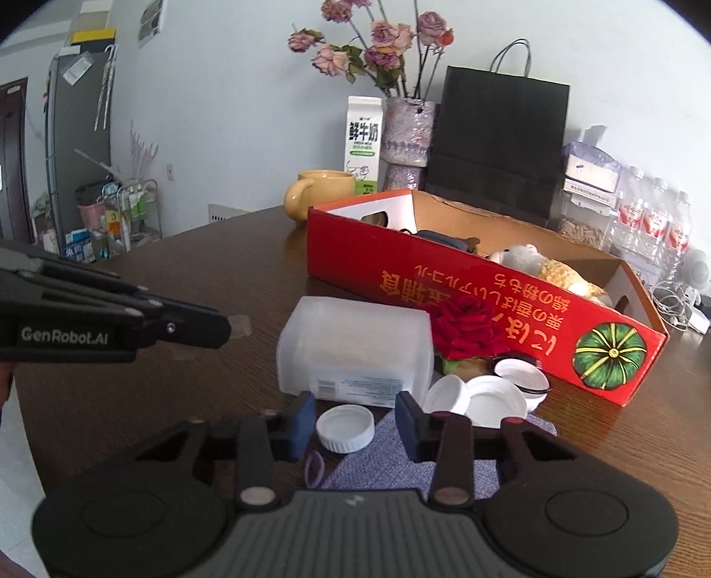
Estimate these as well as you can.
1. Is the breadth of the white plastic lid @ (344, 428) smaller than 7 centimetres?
yes
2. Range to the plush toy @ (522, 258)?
~28.5 centimetres
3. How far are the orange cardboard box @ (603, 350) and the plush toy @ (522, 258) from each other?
~12.6 centimetres
